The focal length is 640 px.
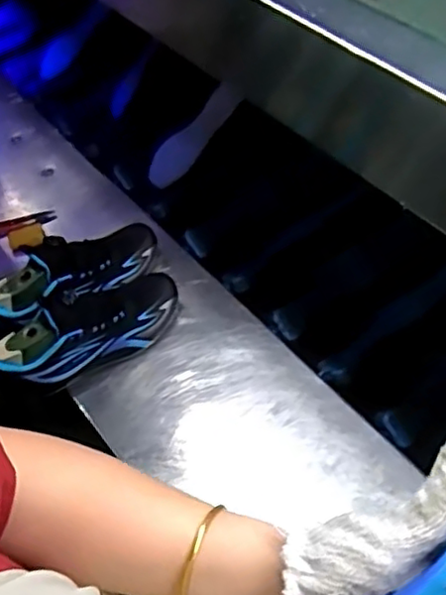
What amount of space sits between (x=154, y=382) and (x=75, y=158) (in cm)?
45.0

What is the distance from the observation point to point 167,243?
90.3cm

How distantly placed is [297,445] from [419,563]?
397 millimetres

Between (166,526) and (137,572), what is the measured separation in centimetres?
3.0

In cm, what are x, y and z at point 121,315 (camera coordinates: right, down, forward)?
(-12.2, 2.2, 75.3)

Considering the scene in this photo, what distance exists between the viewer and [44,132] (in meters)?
1.073

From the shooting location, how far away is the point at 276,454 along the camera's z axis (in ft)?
2.289

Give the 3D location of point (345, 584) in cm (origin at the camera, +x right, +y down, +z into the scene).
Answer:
(5.8, 13.9, 31.2)

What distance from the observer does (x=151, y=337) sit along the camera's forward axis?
782 mm

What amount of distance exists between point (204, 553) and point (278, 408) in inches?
15.51

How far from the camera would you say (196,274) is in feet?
2.804

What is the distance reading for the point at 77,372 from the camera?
75.9 centimetres

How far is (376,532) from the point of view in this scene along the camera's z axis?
314 mm

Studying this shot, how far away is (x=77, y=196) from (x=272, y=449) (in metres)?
0.495

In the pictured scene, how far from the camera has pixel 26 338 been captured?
71.0 centimetres

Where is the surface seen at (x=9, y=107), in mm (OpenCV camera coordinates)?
(-377, -332, 1110)

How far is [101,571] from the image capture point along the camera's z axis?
344 mm
